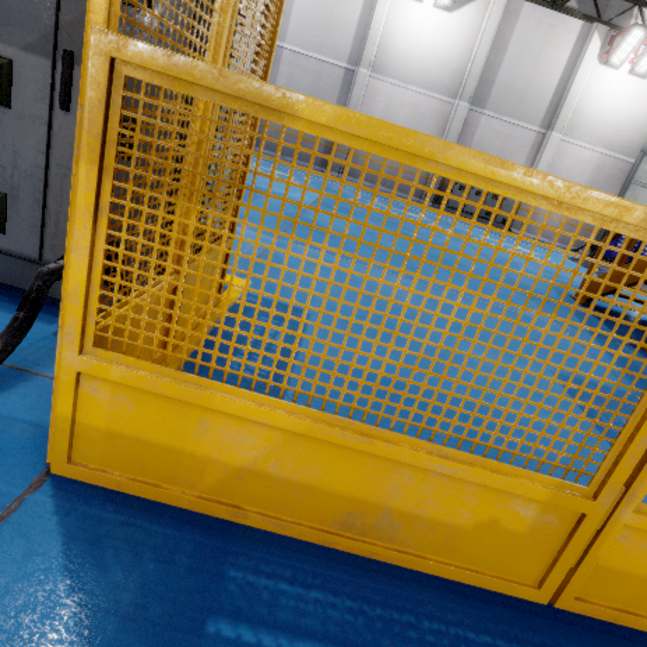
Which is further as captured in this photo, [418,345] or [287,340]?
[418,345]

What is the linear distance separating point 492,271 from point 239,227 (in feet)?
16.1

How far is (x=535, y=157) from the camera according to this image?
17528mm

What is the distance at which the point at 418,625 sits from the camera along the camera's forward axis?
1565 mm

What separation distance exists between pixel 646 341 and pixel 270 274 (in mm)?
5862

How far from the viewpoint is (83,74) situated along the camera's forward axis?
4.11 ft

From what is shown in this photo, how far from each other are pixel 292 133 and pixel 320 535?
60.9 ft

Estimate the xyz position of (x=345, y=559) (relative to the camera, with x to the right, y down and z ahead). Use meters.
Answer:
(0.09, 0.89, 1.73)

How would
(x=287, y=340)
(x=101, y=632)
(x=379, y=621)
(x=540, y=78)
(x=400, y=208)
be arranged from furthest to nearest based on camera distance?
(x=540, y=78) → (x=400, y=208) → (x=287, y=340) → (x=379, y=621) → (x=101, y=632)

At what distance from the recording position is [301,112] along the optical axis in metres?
1.19

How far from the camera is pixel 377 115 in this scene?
17.5m

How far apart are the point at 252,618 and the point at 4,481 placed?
0.99m

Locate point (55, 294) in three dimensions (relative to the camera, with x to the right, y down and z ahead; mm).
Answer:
(-1670, -193, 2893)

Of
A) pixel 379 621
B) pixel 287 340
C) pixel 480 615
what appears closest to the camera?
pixel 379 621

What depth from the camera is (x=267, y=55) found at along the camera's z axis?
2.85 metres

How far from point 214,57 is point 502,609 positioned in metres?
2.59

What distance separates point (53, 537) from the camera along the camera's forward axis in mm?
1523

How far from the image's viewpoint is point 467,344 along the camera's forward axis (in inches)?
167

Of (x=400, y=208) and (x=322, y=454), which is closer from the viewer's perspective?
(x=322, y=454)

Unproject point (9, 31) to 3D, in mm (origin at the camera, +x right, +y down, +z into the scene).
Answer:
(-1611, -1510, 2329)

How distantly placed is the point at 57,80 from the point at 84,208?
5.17 feet

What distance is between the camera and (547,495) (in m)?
1.58

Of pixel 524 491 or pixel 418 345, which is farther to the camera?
pixel 418 345
